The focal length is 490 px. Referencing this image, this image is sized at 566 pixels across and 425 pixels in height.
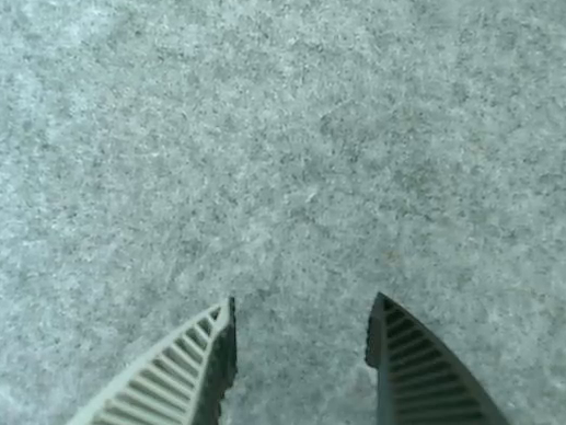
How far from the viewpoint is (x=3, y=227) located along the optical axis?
13.5 cm

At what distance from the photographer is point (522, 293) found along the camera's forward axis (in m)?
0.164

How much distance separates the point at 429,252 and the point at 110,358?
0.102m

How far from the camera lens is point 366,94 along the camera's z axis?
0.539ft

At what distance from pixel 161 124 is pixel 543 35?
14.0cm

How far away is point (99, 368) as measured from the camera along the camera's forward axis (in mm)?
134

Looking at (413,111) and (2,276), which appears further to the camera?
(413,111)

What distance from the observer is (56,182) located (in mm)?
139

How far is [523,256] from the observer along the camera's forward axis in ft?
0.546

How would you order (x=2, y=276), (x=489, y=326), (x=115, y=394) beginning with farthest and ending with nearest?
(x=489, y=326), (x=2, y=276), (x=115, y=394)

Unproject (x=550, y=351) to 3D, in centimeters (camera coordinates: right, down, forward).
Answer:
(8.8, 4.6, 16.3)

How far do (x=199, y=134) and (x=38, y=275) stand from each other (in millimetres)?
61

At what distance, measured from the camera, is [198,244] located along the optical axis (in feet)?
0.475

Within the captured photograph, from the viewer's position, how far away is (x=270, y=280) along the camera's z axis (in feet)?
0.484

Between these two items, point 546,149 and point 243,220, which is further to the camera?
point 546,149

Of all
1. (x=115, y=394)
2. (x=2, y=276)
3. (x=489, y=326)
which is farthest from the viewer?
(x=489, y=326)

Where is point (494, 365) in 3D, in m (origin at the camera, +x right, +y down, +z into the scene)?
(0.068, 0.049, 0.158)

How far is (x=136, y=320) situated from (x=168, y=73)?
74 millimetres

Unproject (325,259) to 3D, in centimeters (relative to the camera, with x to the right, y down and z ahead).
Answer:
(1.3, 1.4, 15.2)

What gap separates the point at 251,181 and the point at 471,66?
0.290 feet

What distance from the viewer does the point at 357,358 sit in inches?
5.87

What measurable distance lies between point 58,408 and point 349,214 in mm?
100
